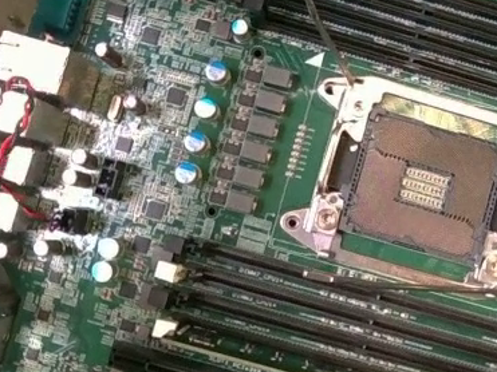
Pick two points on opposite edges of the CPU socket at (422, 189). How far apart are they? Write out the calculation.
True size ~ 7.7 cm
Endpoints: (399, 278), (448, 97)
Size in pixels = sqrt((448 - 399)**2 + (278 - 97)**2) = 188 px
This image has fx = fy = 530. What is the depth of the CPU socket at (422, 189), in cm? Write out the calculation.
Depth = focal length * true size / size in pixels = 530 * 7.7 / 188 = 21.7 cm
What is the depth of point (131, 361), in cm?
19.9
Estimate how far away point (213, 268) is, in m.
0.210
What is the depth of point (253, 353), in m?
0.207
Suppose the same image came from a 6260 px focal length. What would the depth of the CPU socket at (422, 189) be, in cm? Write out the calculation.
Depth = focal length * true size / size in pixels = 6260 * 7.7 / 188 = 256.4 cm
